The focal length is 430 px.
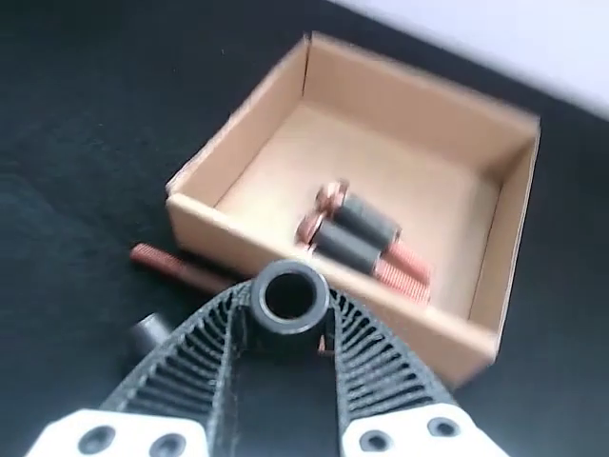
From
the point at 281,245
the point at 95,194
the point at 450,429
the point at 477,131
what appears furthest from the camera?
the point at 477,131

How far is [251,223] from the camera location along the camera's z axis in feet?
0.77

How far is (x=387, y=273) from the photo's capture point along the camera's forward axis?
8.53 inches

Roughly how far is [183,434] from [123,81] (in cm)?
27.5

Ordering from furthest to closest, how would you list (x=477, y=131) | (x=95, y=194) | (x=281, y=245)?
(x=477, y=131) > (x=95, y=194) > (x=281, y=245)

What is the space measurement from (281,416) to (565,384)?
0.450 ft

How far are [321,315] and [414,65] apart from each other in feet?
0.96

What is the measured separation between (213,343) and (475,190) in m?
0.22

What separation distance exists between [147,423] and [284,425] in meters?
0.12

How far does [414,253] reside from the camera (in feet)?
0.77

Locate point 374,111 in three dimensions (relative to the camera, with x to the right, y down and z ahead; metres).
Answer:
(0.040, -0.079, 0.289)

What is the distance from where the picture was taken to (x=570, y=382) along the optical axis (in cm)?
20.7

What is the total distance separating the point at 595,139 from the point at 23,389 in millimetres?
390

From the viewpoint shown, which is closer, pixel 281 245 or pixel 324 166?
pixel 281 245

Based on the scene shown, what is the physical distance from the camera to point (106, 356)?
0.610 ft

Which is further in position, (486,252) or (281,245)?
(486,252)

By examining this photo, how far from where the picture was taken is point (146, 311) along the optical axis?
0.20 meters

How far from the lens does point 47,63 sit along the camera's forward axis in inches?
11.32

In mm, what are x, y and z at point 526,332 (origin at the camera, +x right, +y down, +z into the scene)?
(108, 53, 220)

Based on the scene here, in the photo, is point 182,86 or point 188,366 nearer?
point 188,366

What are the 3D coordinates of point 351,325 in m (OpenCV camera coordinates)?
(0.010, 0.025, 0.111)

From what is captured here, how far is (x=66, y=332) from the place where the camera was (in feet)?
0.62

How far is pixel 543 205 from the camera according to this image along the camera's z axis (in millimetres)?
277
